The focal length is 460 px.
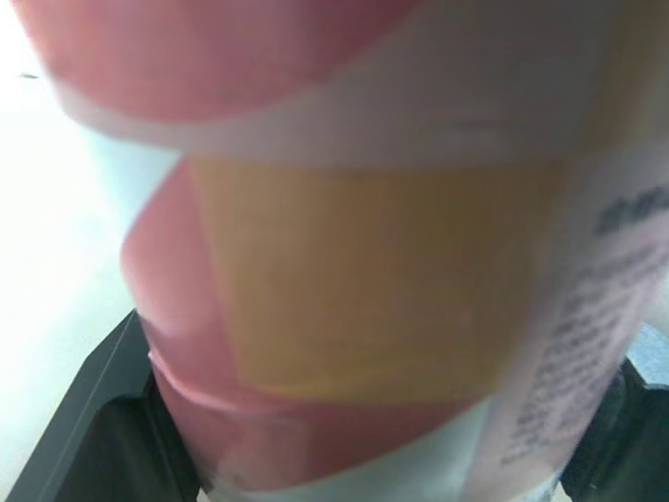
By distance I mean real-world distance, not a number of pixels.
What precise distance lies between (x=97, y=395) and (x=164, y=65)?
43mm

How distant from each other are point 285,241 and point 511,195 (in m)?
0.02

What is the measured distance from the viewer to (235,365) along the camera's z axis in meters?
0.06

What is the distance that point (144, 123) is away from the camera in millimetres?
46

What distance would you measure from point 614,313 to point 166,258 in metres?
0.06

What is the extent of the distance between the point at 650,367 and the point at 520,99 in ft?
0.14

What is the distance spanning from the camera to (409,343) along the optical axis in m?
0.05

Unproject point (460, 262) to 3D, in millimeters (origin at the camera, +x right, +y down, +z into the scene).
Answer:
(13, 1, 48)

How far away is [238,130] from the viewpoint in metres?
0.04

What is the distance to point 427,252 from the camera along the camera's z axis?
47 millimetres

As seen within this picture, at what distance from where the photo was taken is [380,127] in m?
0.04

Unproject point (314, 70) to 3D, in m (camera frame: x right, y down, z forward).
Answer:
(-0.002, -0.016, 0.040)

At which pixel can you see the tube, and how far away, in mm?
(355, 255), 48 mm

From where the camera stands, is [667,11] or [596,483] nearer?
[667,11]

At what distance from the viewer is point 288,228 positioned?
47mm

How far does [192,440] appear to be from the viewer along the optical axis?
0.06 metres
